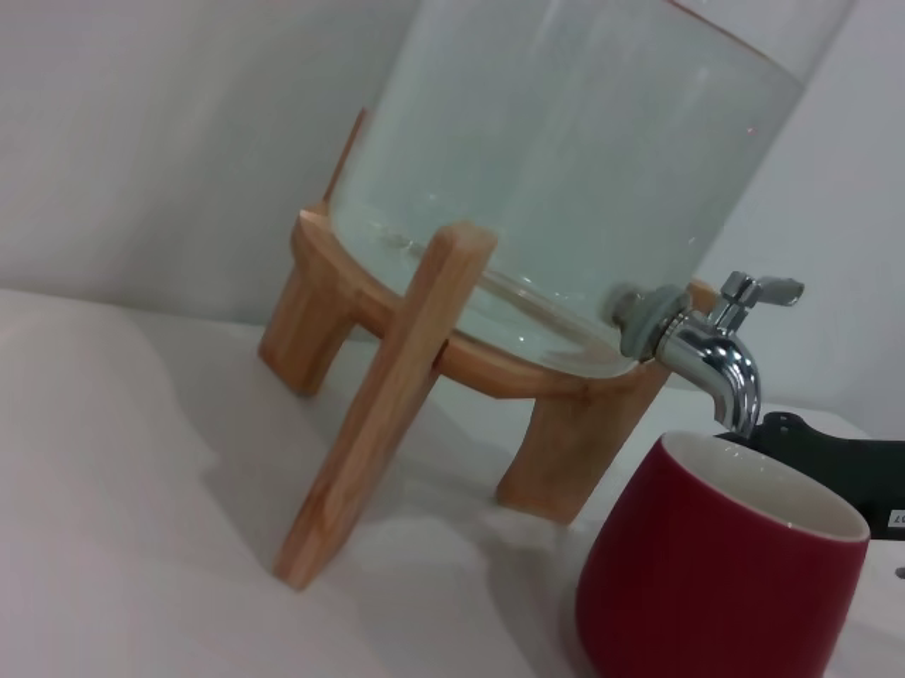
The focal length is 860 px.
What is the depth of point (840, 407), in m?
0.84
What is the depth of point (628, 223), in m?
0.30
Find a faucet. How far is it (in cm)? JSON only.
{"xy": [699, 346], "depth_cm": 29.8}
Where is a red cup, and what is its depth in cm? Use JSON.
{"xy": [721, 572], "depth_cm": 26.2}
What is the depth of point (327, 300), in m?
0.30
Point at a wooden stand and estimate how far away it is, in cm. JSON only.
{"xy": [583, 420], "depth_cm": 37.6}
